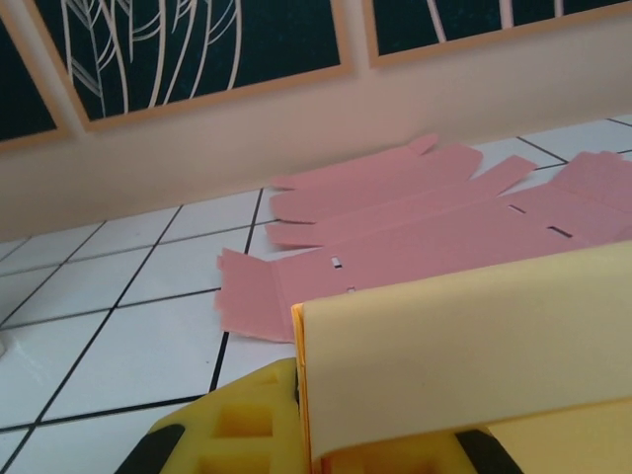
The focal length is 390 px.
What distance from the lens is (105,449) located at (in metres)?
0.186

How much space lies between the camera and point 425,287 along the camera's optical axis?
75 millimetres

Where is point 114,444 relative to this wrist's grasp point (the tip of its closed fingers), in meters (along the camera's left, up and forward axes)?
(0.098, -0.065, 0.093)

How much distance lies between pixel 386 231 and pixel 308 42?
25.1 cm

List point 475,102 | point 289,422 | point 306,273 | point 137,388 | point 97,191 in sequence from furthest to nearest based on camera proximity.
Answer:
point 97,191
point 475,102
point 306,273
point 137,388
point 289,422

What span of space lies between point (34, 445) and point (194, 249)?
0.628ft

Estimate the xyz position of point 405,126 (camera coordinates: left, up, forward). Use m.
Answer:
(-0.110, 0.136, 0.472)

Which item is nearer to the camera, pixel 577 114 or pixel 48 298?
pixel 48 298

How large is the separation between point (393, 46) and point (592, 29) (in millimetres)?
219

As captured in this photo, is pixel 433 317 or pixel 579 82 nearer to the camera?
pixel 433 317

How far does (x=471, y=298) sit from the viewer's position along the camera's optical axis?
2.82 inches

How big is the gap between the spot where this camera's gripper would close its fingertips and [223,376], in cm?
13.5

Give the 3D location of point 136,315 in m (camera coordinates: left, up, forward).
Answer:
(0.129, -0.055, 0.283)

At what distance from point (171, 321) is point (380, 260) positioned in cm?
15.2

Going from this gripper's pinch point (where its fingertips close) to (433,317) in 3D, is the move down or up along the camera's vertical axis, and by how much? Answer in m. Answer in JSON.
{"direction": "up", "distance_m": 0.020}

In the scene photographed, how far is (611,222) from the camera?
0.834 ft

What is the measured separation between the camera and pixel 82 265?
1.244ft

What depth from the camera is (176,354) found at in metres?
0.237

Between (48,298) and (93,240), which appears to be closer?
(48,298)

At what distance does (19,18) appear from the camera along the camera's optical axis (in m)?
0.414

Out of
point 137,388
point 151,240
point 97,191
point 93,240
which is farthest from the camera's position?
point 97,191

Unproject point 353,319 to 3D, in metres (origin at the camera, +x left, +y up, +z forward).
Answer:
(-0.007, -0.015, 0.072)

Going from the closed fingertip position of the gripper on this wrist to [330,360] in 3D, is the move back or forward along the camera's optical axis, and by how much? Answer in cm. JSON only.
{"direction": "back", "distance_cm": 2.8}

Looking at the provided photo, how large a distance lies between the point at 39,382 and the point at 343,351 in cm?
25.4

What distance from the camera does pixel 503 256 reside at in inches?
9.89

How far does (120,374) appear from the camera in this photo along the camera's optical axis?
230mm
